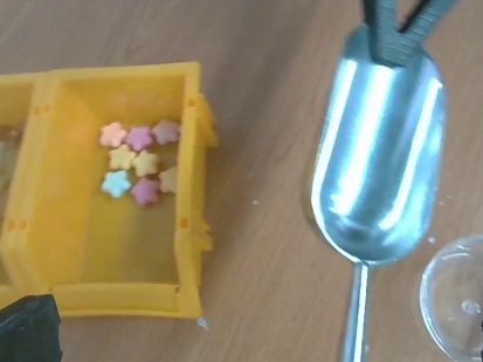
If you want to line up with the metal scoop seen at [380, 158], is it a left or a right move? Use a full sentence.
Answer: To bring the tool in line with the metal scoop seen at [380, 158], nudge it right.
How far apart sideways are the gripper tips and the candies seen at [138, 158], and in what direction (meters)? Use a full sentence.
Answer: The lateral move that lines the hand up with the candies seen at [138, 158] is 0.111 meters to the left.
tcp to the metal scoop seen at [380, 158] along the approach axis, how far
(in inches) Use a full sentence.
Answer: The gripper's remaining advance to be level with the metal scoop seen at [380, 158] is 4.8 inches.
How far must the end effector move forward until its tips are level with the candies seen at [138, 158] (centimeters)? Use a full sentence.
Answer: The approach depth from the fingertips to the candies seen at [138, 158] is about 27.7 centimeters.
